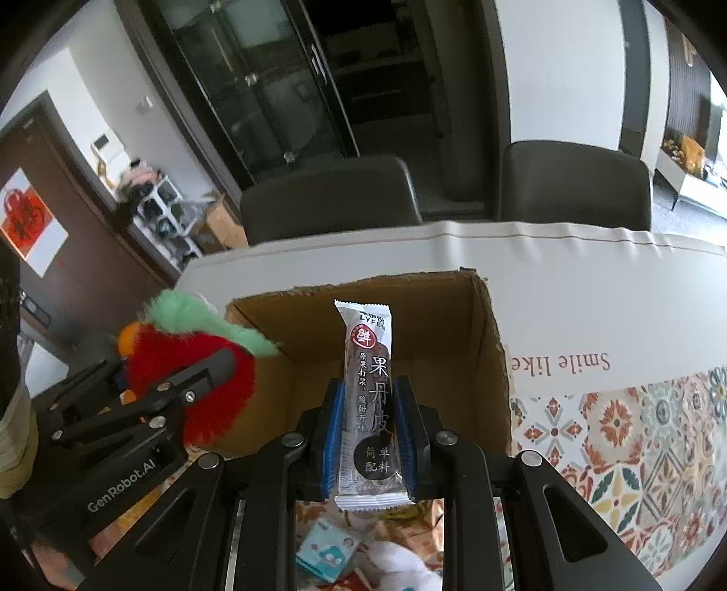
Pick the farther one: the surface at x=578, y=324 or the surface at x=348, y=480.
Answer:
surface at x=578, y=324
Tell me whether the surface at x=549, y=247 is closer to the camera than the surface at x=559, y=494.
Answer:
No.
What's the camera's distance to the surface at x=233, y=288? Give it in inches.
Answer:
20.2
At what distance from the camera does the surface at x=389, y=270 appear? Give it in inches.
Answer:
16.8
